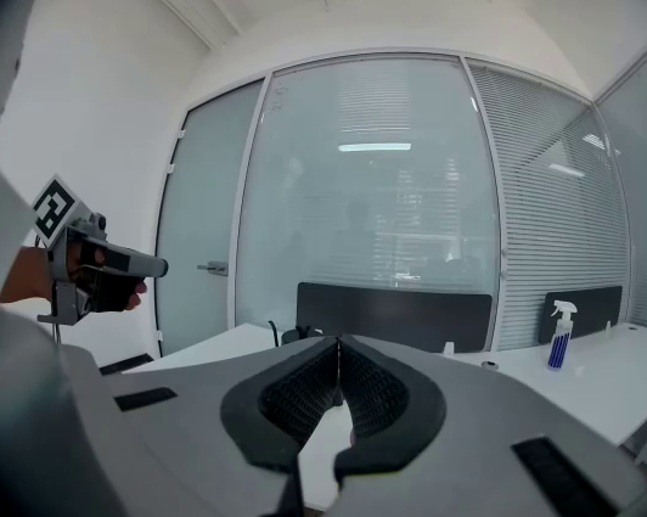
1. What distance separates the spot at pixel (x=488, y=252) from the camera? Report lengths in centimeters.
57.7
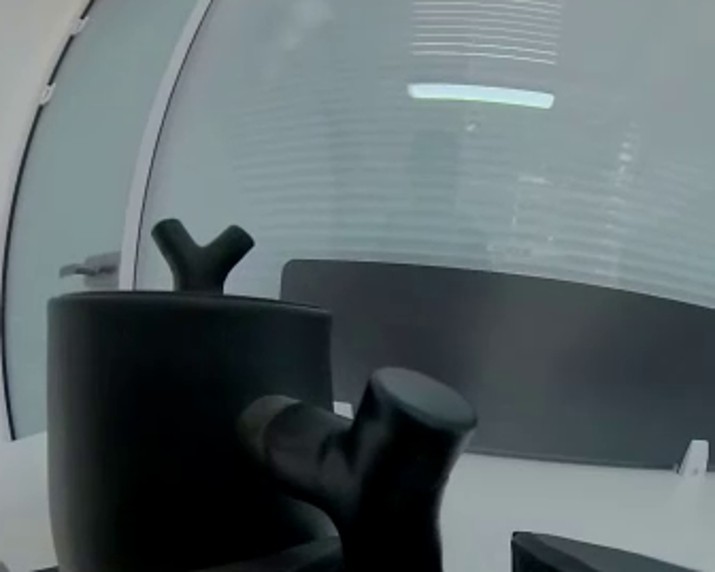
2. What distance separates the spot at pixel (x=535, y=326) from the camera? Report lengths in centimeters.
36.4
